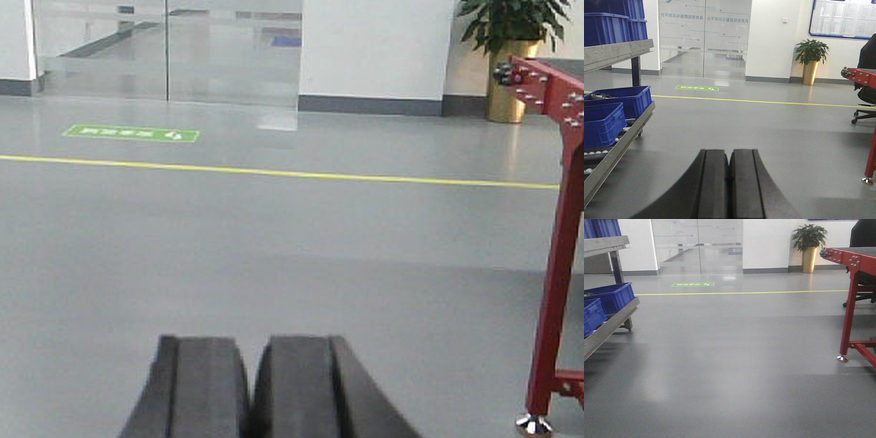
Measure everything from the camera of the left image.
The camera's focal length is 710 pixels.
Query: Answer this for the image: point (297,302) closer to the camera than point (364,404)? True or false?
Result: false
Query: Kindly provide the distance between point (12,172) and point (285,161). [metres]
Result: about 1.32m
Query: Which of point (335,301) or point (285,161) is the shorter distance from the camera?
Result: point (335,301)
